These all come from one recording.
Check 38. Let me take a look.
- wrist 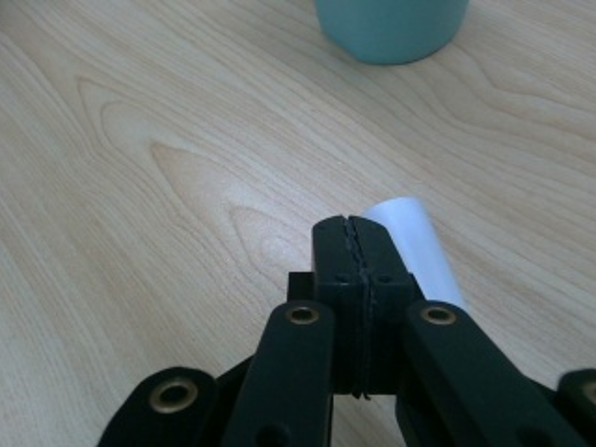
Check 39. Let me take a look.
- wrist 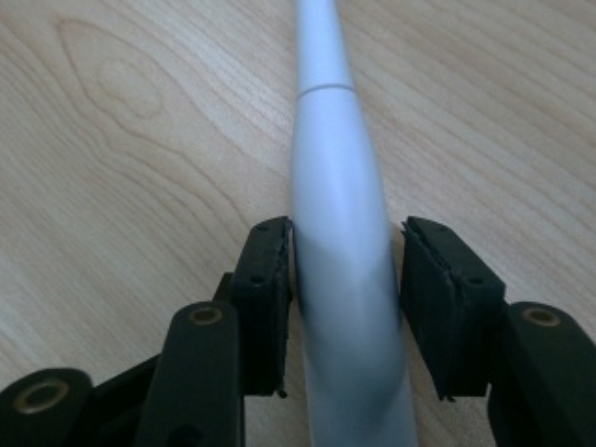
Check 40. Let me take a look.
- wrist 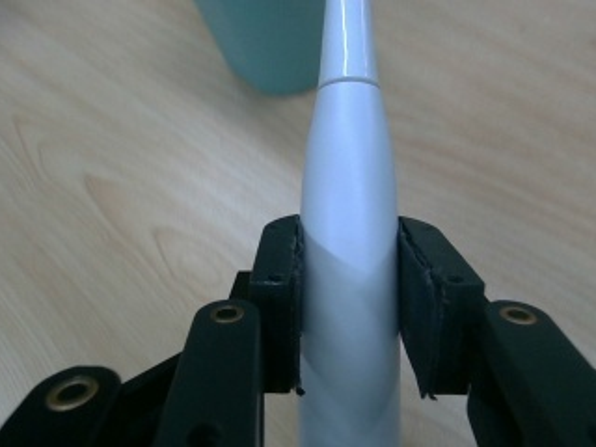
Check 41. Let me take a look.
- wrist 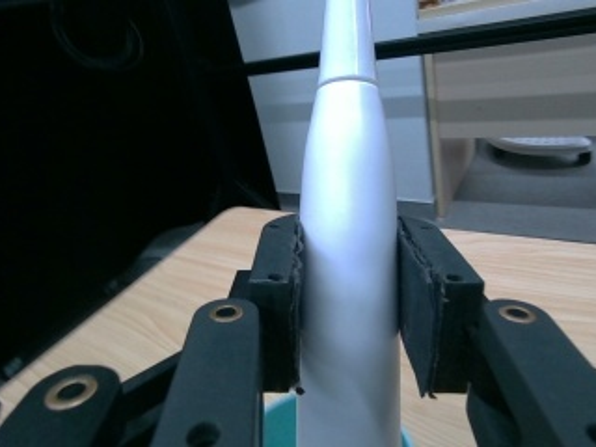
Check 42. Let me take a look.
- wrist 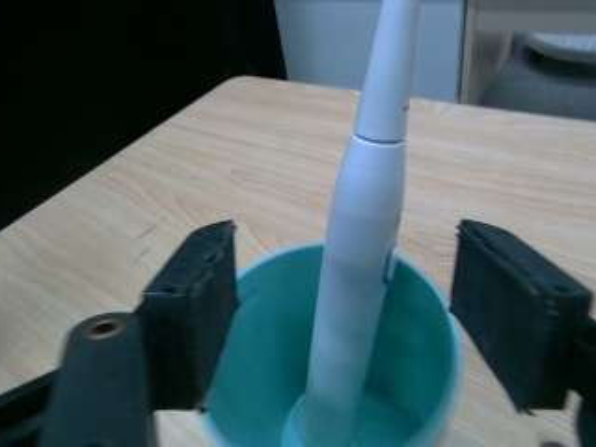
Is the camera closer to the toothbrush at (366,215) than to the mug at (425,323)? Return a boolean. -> True
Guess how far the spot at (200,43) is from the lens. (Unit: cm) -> 129 centimetres
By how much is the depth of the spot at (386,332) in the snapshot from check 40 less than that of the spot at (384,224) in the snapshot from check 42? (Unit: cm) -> 3 centimetres
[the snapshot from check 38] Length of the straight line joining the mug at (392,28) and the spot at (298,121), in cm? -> 6 centimetres
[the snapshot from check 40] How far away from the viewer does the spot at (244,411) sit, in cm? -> 5 centimetres
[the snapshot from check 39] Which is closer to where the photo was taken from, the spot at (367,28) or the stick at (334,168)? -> The stick at (334,168)
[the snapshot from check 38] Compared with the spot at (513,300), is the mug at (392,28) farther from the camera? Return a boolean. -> True
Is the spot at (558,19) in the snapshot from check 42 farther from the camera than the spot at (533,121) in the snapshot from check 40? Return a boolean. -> True
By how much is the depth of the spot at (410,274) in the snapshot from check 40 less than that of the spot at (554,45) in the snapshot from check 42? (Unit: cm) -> 139 centimetres
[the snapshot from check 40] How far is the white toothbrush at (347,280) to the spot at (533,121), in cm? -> 17 centimetres
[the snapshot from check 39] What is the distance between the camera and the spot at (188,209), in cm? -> 12 centimetres
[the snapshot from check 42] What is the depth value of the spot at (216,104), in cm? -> 51 centimetres
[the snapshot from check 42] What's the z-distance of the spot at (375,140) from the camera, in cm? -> 11 centimetres
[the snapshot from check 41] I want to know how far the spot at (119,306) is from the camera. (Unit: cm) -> 49 centimetres
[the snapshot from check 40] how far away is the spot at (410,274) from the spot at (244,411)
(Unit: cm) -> 5 centimetres
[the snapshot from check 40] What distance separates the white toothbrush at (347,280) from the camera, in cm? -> 9 centimetres
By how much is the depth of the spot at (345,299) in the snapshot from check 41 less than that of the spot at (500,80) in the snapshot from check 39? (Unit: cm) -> 3 centimetres
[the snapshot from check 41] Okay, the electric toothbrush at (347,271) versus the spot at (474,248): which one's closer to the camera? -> The electric toothbrush at (347,271)
